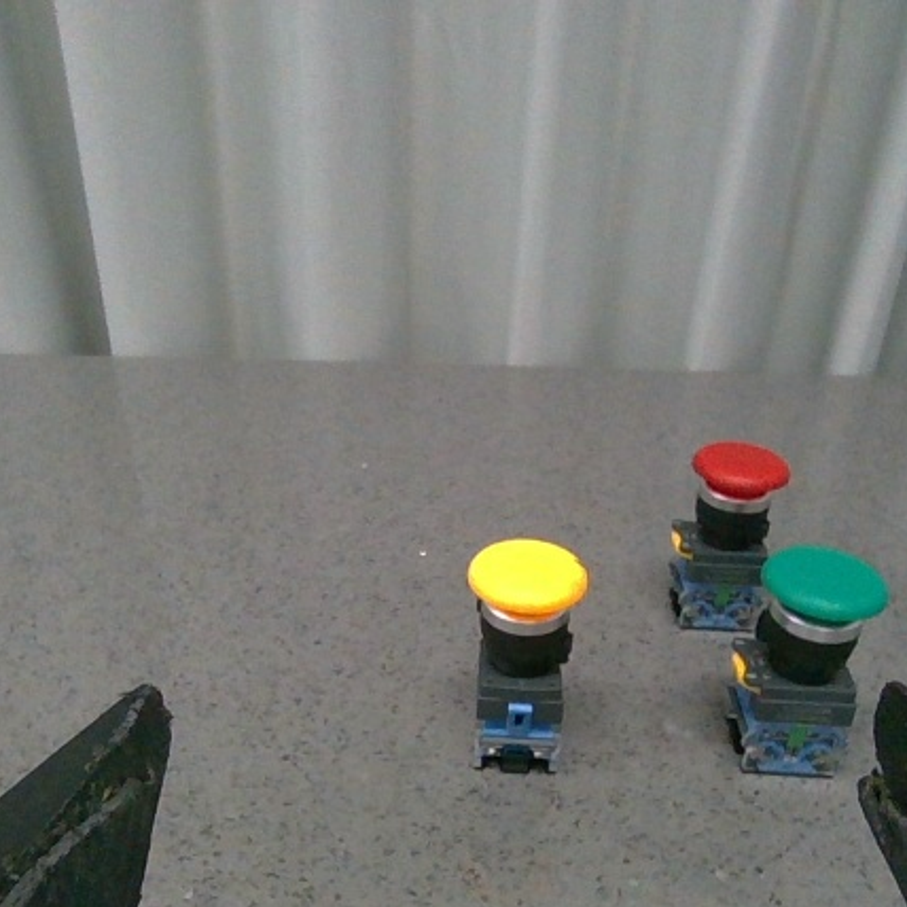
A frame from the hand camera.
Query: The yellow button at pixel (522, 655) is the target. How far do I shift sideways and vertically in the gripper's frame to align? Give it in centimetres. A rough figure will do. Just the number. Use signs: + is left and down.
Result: [-2, 11]
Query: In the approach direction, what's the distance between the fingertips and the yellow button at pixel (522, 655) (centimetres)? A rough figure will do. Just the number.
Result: 14
